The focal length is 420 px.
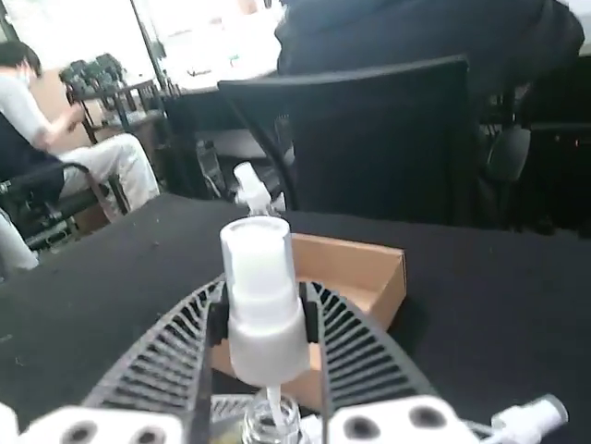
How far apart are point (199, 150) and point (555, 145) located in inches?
60.74

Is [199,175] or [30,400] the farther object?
[199,175]

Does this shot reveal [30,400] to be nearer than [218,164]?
Yes

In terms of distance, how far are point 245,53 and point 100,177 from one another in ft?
3.034

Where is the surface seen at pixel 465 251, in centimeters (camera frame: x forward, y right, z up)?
(42.0, 17.7, -3.3)

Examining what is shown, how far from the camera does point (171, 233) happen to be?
59.6 cm

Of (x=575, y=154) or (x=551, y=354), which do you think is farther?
(x=575, y=154)

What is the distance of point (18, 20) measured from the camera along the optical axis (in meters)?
2.075

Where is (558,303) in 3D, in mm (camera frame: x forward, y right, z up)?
(341, 219, -70)

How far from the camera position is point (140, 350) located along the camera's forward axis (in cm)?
9.6

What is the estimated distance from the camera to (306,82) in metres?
0.683

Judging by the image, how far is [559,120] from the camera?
1241 millimetres

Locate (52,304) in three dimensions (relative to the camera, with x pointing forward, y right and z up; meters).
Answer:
(0.506, -0.286, -0.105)

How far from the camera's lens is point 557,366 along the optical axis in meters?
0.297

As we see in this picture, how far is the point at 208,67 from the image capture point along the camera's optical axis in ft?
7.308

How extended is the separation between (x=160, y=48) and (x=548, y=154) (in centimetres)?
196.3

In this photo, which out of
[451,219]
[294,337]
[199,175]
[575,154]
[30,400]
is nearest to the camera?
[294,337]

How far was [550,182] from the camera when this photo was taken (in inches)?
52.68

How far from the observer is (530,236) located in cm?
41.6

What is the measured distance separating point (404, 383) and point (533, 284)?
336 millimetres

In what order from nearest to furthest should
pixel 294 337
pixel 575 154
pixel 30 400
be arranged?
pixel 294 337 < pixel 30 400 < pixel 575 154

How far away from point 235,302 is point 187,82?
2126 mm

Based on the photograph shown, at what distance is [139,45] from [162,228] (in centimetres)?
210.6
